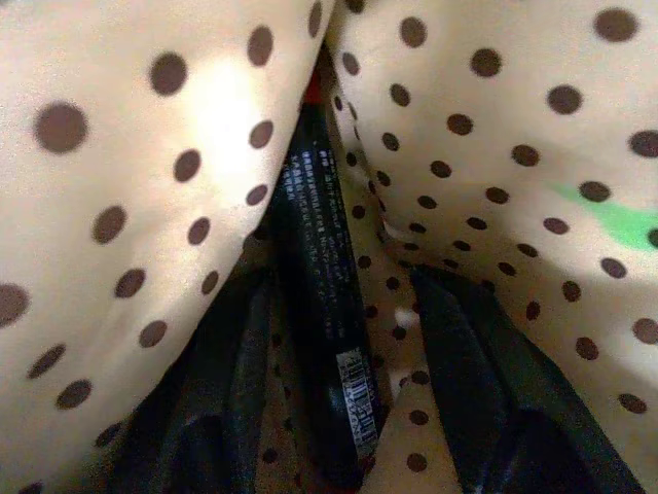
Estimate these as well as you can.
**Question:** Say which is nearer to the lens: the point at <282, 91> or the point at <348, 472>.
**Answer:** The nearer one is the point at <282, 91>.

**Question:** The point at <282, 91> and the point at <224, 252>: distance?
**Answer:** About 2.9 cm, straight-line.

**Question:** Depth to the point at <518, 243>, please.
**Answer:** Its depth is about 8.1 cm.

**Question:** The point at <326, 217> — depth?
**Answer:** It's roughly 8.7 cm from the lens.

